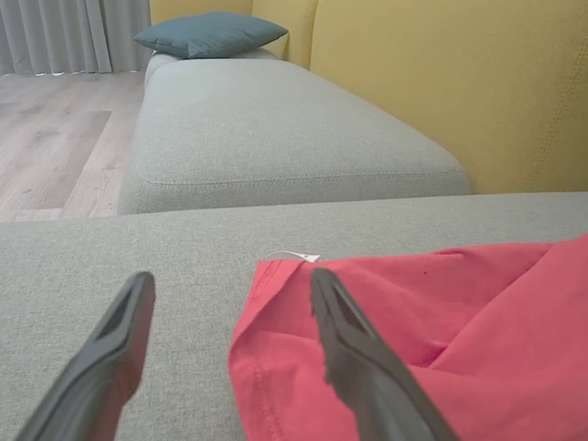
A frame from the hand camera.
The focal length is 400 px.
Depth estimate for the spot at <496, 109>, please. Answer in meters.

I'd say 0.69 metres.

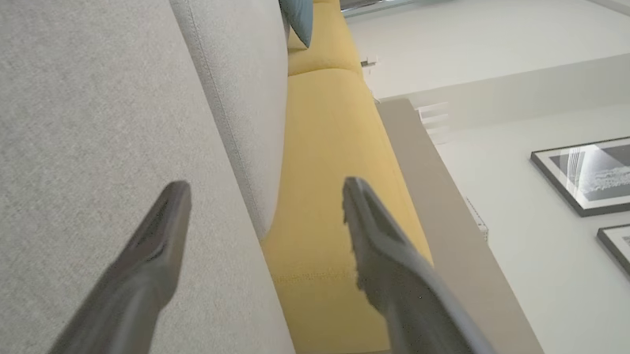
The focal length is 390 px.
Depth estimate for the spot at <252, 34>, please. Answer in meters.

I'd say 0.81 metres.

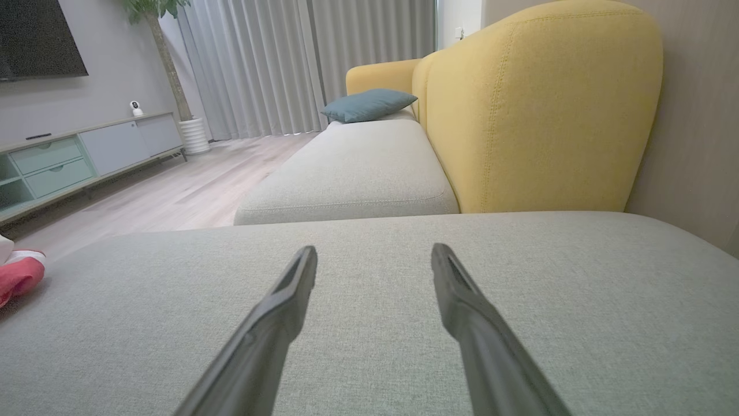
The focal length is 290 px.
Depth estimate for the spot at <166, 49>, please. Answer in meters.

I'd say 2.84 metres.

